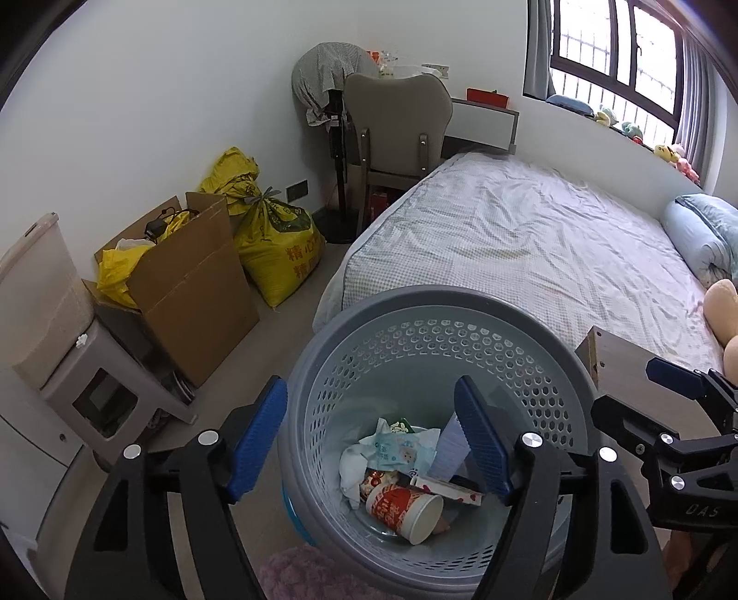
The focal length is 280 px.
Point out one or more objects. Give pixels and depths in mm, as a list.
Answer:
- bed [530, 239]: 581 mm

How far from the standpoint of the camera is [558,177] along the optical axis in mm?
1077

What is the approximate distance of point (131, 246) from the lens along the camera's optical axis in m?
0.501

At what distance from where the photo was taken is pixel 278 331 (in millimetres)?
1099

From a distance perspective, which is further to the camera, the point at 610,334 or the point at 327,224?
the point at 327,224

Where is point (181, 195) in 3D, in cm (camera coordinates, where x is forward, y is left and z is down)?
(81.9, 70.8, -44.9)

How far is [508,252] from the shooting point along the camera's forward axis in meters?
0.529

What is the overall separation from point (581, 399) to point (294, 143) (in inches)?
59.77

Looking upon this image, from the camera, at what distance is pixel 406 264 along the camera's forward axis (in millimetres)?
486

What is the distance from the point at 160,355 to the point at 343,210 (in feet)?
3.889

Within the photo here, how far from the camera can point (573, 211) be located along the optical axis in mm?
763

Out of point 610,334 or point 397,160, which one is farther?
point 397,160

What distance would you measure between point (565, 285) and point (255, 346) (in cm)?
103.2

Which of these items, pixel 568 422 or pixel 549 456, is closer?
pixel 549 456

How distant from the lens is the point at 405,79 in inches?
30.06

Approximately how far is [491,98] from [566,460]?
5.271ft

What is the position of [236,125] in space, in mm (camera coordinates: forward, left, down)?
(888, 556, -785)

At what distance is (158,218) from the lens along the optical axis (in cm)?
68.9
